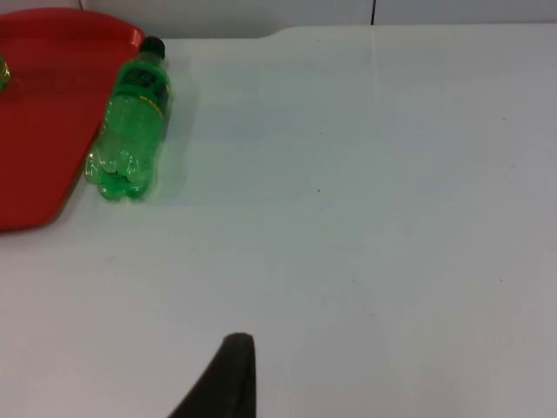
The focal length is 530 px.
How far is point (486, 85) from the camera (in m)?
0.64
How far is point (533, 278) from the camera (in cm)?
45.9
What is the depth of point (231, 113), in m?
0.62
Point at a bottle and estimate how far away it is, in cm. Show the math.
Position in the image: (120, 161)
Endpoints: (105, 111), (163, 126)
Size in pixels = √((163 - 105)² + (126 - 111)²) = 60 px
Physical size ≈ 6.0 cm
Depth = focal length × physical size / size in pixels = 530 × 6.0 / 60 = 53.0 cm
